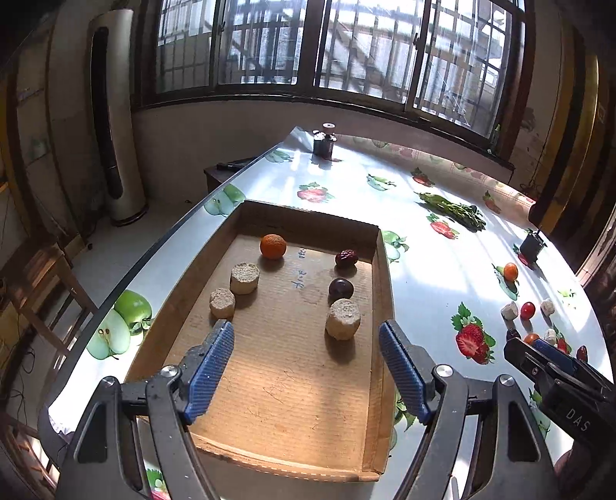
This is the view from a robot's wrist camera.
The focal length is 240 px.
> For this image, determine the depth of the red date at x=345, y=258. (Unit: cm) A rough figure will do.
29
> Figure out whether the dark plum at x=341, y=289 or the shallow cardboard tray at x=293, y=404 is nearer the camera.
shallow cardboard tray
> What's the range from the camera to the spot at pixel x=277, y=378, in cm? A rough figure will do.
19
